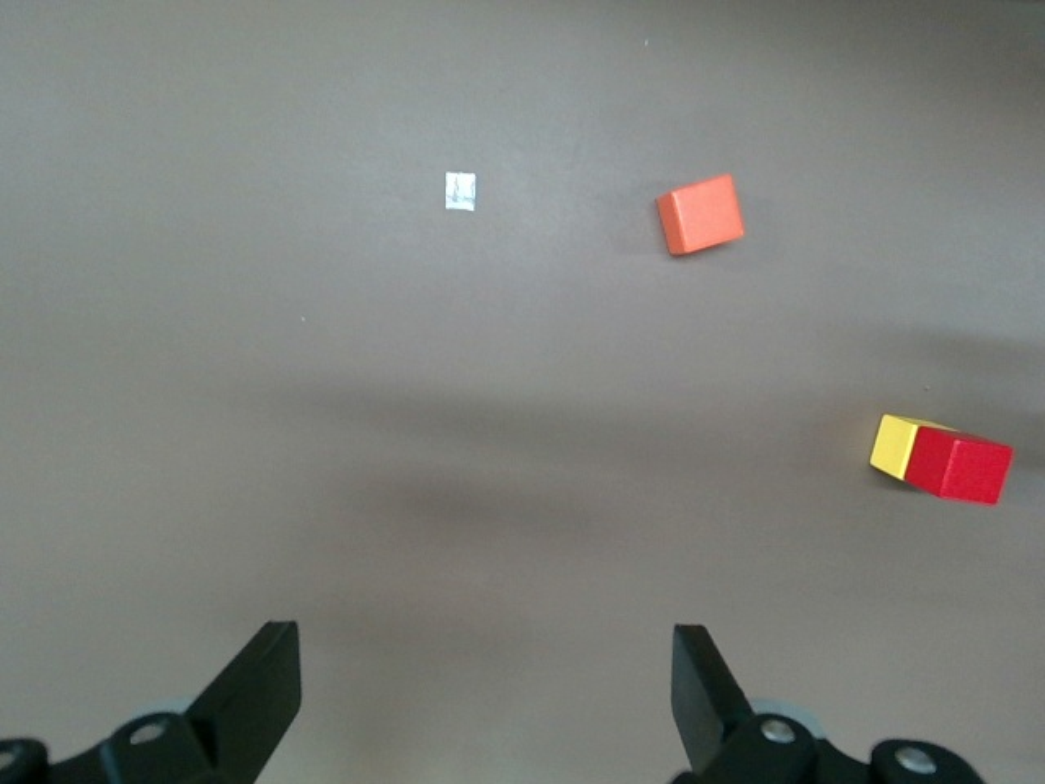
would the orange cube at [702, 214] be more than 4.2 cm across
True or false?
True
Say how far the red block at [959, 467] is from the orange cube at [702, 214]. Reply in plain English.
The orange cube at [702, 214] lies at a distance from the red block at [959, 467] of about 279 mm.
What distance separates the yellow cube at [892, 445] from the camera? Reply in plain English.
The distance from the camera to the yellow cube at [892, 445] is 557 mm.
